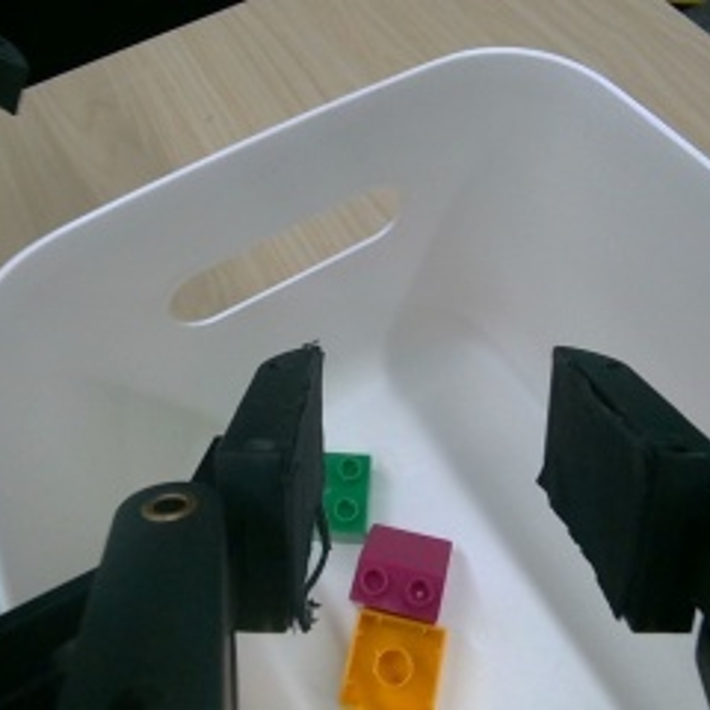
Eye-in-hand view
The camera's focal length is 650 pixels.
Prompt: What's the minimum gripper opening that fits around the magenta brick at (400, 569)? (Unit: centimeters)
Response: Looks like 3.1 centimeters.

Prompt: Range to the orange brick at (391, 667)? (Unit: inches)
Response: The orange brick at (391, 667) sits about 8.7 inches away.

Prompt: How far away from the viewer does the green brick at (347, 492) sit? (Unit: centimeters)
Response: It's 24.7 centimeters away.

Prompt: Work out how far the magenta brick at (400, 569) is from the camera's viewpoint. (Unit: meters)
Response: About 0.226 meters from the camera.

